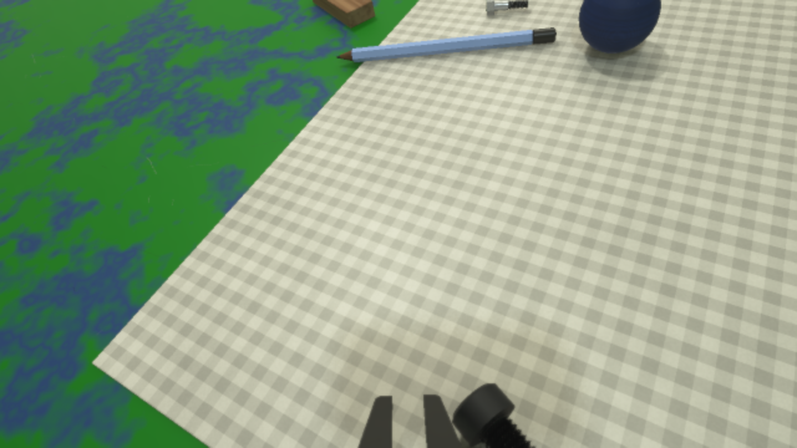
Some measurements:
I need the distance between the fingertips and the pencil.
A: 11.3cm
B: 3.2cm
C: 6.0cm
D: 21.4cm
D

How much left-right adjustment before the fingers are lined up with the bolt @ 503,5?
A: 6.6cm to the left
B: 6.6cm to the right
B

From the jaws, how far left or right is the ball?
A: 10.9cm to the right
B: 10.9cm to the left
A

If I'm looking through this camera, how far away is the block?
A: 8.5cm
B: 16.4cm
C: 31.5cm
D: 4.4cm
C

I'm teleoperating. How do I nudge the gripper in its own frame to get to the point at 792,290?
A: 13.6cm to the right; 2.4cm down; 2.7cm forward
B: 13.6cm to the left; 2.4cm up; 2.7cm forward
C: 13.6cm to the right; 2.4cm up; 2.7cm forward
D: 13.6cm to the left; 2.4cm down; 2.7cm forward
C

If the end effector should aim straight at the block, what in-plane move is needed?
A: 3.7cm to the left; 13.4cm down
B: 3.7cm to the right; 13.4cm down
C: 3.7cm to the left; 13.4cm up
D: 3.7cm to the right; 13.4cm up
C

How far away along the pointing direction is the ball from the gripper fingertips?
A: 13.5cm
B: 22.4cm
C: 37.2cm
A

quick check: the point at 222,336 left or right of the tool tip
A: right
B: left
B

